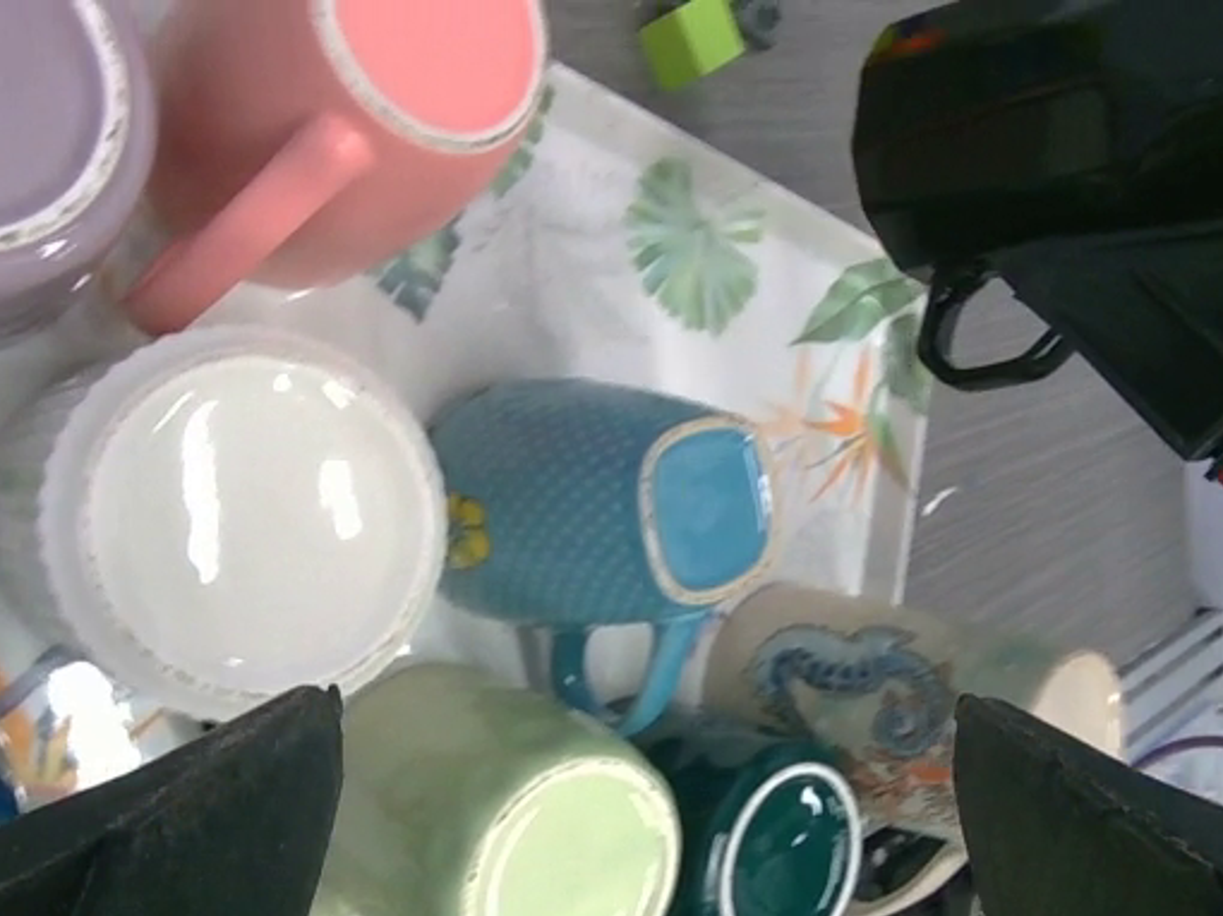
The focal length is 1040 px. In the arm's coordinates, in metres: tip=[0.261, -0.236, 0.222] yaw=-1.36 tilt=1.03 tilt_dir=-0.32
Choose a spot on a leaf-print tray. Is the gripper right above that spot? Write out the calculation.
Leaf-print tray: at (636, 269)
Going straight down, the gripper lands at: (347, 648)
Gap right in the image: about 0.154 m
Gap up in the image: about 0.126 m
Image right, in the arm's axes = (cos(yaw), sin(yaw)) = (cos(-1.36), sin(-1.36)) = (0.209, -0.978)
Image up, in the arm's axes = (-sin(yaw), cos(yaw)) = (0.978, 0.209)
Move = gap right * image right + gap up * image up = 0.154 * (0.209, -0.978) + 0.126 * (0.978, 0.209) = (0.155, -0.124) m
Target = tip + move = (0.261, -0.236) + (0.155, -0.124) = (0.416, -0.360) m
Length of the move = sqrt(0.155^2 + (-0.124)^2) = 0.198 m
Lined up (within 0.02 m)? 0.198 >= 0.02, so no
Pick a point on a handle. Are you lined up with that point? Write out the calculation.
Handle: at (320, 161)
Going straight down, the gripper lands at: (347, 648)
Gap right in the image: about -0.005 m
Gap up in the image: about 0.104 m
Image right, in the arm's axes = (cos(yaw), sin(yaw)) = (cos(-1.36), sin(-1.36)) = (0.209, -0.978)
Image up, in the arm's axes = (-sin(yaw), cos(yaw)) = (0.978, 0.209)
Move = gap right * image right + gap up * image up = -0.005 * (0.209, -0.978) + 0.104 * (0.978, 0.209) = (0.101, 0.027) m
Target = tip + move = (0.261, -0.236) + (0.101, 0.027) = (0.362, -0.209) m
Length of the move = sqrt(0.101^2 + 0.027^2) = 0.105 m
Lined up (within 0.02 m)? 0.105 >= 0.02, so no
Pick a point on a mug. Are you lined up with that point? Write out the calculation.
Mug: at (607, 478)
Going straight down, the gripper lands at: (347, 648)
Gap right in the image: about 0.071 m
Gap up in the image: about 0.040 m
Image right, in the arm's axes = (cos(yaw), sin(yaw)) = (cos(-1.36), sin(-1.36)) = (0.209, -0.978)
Image up, in the arm's axes = (-sin(yaw), cos(yaw)) = (0.978, 0.209)
Move = gap right * image right + gap up * image up = 0.071 * (0.209, -0.978) + 0.040 * (0.978, 0.209) = (0.054, -0.061) m
Target = tip + move = (0.261, -0.236) + (0.054, -0.061) = (0.315, -0.297) m
Length of the move = sqrt(0.054^2 + (-0.061)^2) = 0.081 m
Lined up (within 0.02 m)? 0.081 >= 0.02, so no
